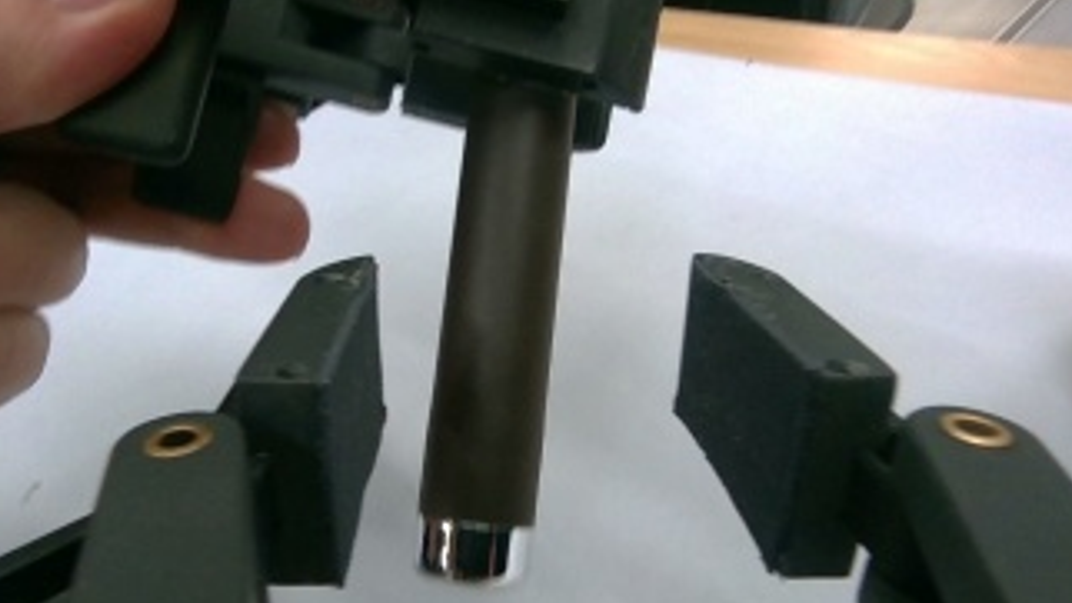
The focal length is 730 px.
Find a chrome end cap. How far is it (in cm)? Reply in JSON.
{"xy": [474, 551], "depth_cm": 10.7}
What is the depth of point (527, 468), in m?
0.111
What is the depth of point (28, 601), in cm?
6.8
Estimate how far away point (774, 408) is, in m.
0.083
